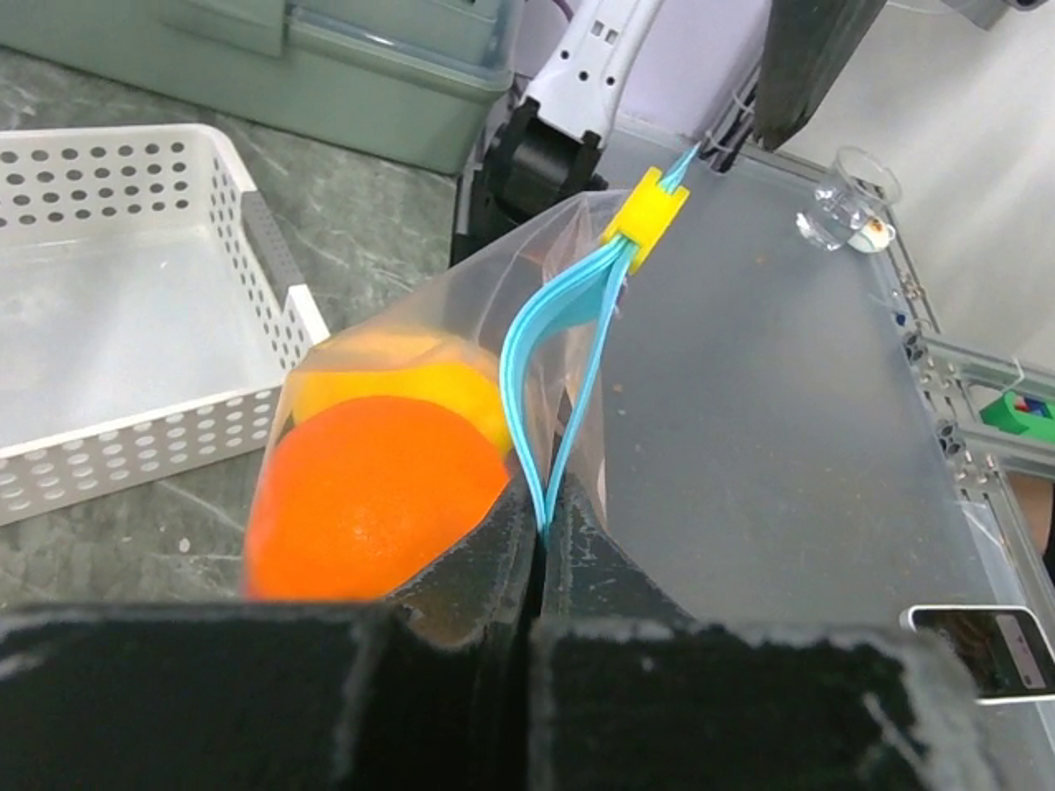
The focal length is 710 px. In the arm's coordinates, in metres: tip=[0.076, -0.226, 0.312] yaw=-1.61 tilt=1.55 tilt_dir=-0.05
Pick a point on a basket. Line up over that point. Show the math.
Basket: pixel (104, 322)
Where the gripper would land: (362, 756)
Error right in the picture ~ -0.207 m
Error up in the picture ~ 0.231 m
Picture right, in the arm's axes = (cos(yaw), sin(yaw)) = (cos(-1.61), sin(-1.61)) = (-0.039, -0.999)
Picture up, in the arm's axes = (-sin(yaw), cos(yaw)) = (0.999, -0.039)
Move = error right * picture right + error up * picture up = -0.207 * (-0.039, -0.999) + 0.231 * (0.999, -0.039) = (0.239, 0.198) m
New position = tip + move = (0.076, -0.226) + (0.239, 0.198) = (0.315, -0.028) m
Length of the move = sqrt(0.239**2 + 0.198**2) = 0.310 m
Lined up before the move (within 0.02 m)? 0.310 >= 0.02, so no
